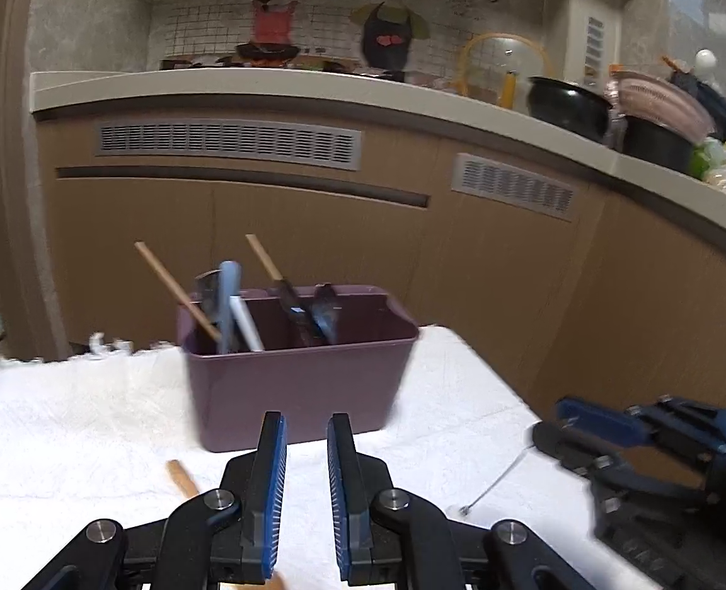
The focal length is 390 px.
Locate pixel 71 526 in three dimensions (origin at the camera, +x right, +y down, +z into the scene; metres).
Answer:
(-0.206, 0.167, 0.183)

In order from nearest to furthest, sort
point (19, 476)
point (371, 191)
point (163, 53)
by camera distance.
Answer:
point (19, 476) < point (371, 191) < point (163, 53)

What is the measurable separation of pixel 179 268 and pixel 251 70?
0.478 meters

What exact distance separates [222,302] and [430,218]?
57.5 cm

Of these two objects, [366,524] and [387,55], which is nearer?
[366,524]

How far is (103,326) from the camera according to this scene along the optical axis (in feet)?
2.996

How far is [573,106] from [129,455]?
39.46 inches

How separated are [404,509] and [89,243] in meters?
1.021

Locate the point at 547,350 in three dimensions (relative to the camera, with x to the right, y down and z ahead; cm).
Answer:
(49.3, 13.7, 93.7)

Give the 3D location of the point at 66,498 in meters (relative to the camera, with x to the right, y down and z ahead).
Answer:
(-0.223, 0.155, 0.201)

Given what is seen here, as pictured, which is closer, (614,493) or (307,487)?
(614,493)

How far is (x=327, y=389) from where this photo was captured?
0.297 m

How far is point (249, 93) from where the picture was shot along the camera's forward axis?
645 millimetres

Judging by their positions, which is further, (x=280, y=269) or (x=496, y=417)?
(x=280, y=269)

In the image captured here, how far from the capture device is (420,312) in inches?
34.85

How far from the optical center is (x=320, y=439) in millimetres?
326

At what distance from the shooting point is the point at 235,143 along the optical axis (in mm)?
715

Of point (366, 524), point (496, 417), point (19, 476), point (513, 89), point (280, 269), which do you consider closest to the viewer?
point (366, 524)

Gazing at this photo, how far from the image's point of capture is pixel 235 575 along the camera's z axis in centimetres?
5.5

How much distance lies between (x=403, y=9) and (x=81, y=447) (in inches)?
55.30

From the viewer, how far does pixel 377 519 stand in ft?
0.234

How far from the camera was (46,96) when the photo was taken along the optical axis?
594 millimetres

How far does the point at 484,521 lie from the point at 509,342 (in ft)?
2.317
